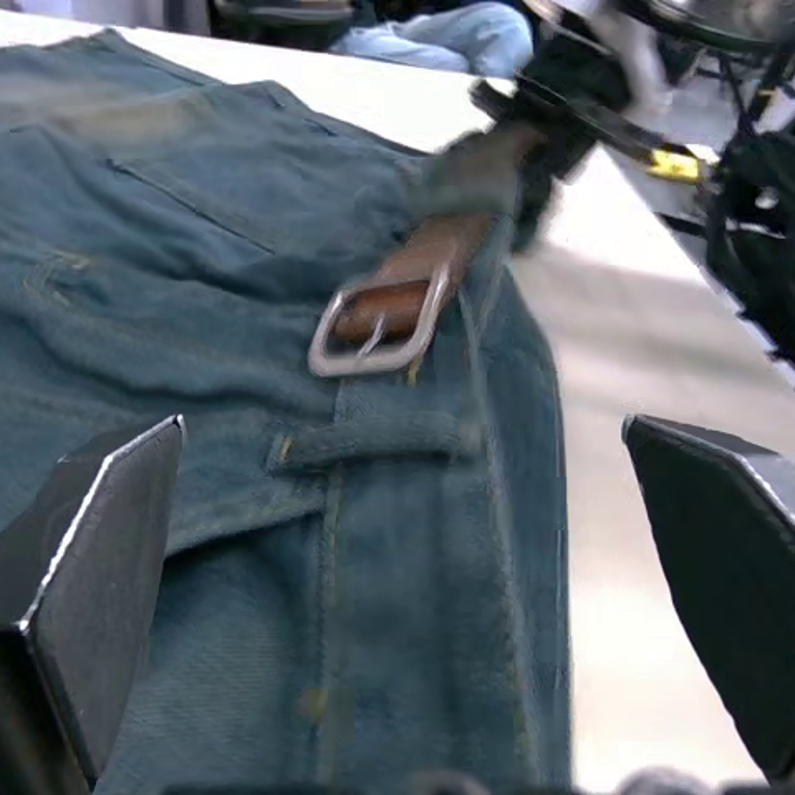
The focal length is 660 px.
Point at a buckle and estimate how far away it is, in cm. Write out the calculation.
Location: (378, 356)
Endpoints: (314, 337), (437, 315)
Apparent size = sqrt((437 - 314)^2 + (337 - 315)^2) = 125 px
True size ≈ 4.2 cm
Distance from the camera = focal length * true size / apparent size = 660 * 4.2 / 125 = 22.2 cm
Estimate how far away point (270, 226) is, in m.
0.299
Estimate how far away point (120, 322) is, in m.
0.226
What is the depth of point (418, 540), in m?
0.166
